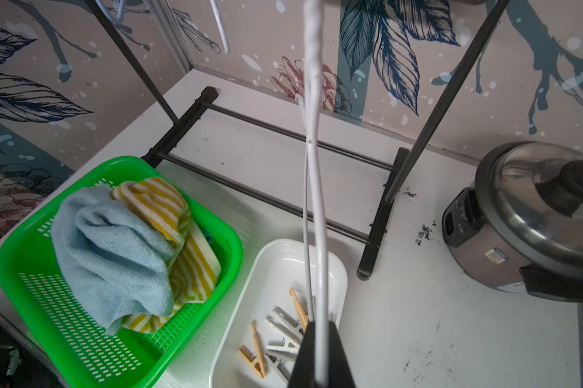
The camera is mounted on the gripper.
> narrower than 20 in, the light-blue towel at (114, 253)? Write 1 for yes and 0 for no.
1
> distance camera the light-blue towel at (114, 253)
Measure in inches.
Around 13.2 in.
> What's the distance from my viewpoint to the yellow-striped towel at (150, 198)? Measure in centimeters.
Around 36.8 cm.
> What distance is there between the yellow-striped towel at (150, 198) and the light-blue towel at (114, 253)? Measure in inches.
Around 3.5 in.
